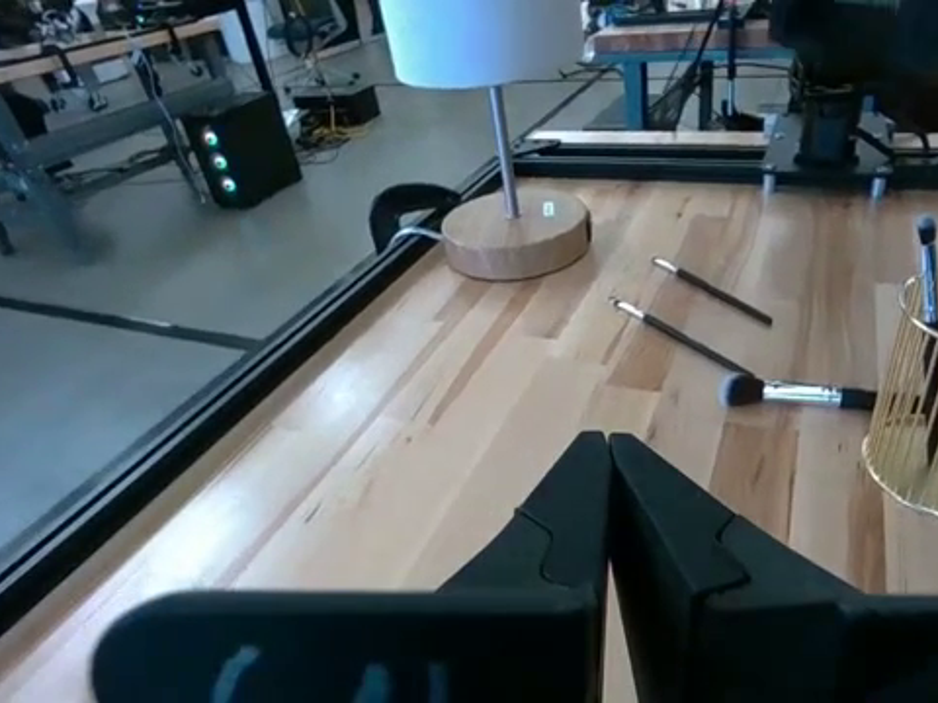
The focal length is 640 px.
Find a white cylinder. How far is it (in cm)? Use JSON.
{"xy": [464, 41], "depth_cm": 45.5}
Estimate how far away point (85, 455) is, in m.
1.775
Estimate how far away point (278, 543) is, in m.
0.347
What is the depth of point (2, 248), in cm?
316.3
